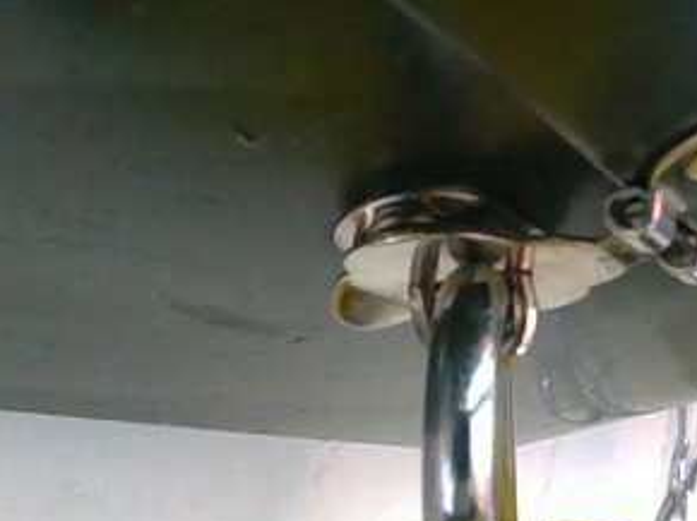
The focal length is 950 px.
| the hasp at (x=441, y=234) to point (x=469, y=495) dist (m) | 0.021 |
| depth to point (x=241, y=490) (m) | 0.194 |
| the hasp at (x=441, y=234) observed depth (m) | 0.076 |
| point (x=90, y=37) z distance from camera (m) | 0.063 |
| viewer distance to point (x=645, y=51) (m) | 0.060 |
